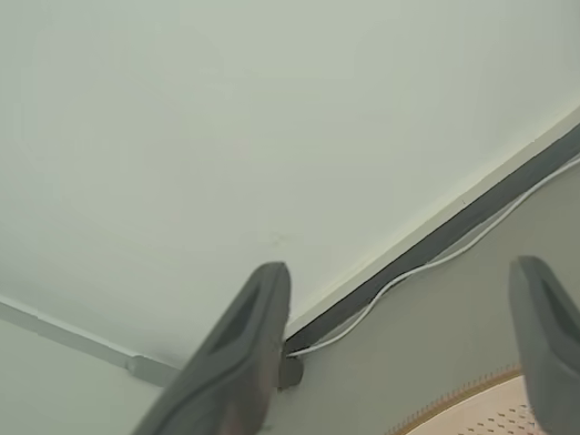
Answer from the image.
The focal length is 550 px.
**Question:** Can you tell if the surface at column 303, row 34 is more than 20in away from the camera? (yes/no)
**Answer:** yes

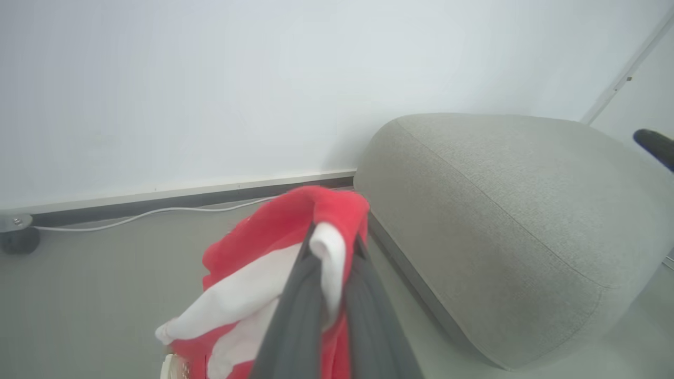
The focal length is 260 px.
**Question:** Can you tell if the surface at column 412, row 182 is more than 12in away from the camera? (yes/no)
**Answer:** yes

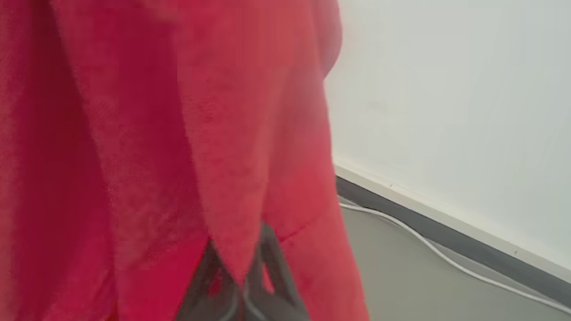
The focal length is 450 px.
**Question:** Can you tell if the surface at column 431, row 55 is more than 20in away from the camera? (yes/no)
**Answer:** yes

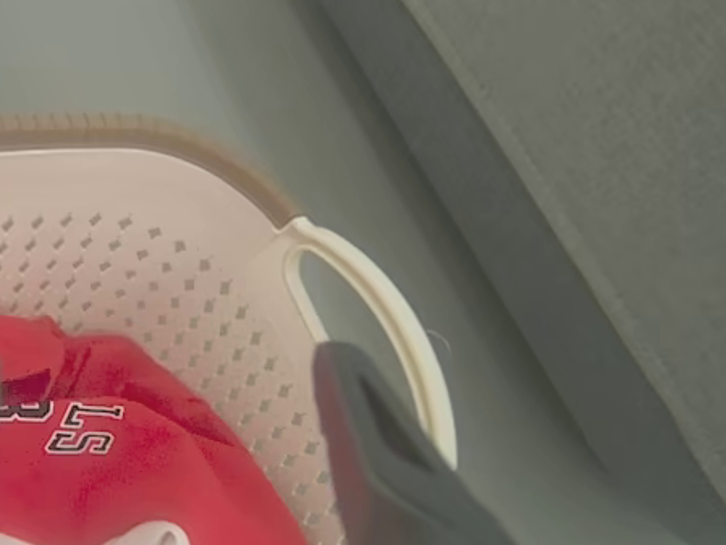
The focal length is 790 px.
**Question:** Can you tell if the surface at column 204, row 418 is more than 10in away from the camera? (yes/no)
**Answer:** yes

